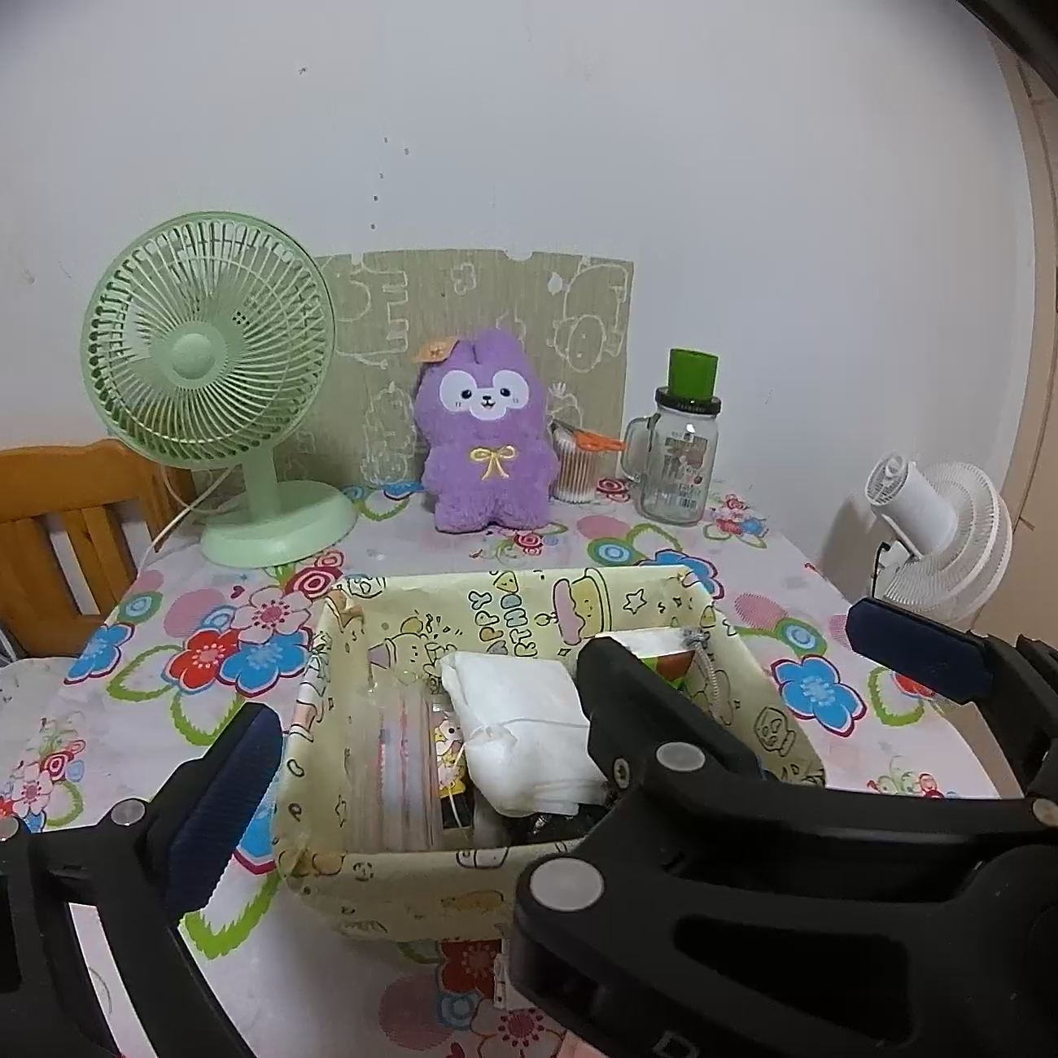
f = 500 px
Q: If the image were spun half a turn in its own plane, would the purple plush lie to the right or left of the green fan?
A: left
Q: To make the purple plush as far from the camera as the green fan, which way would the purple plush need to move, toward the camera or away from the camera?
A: toward the camera
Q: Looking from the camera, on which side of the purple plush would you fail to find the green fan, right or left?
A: right
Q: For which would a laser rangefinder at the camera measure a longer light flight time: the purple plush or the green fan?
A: the purple plush
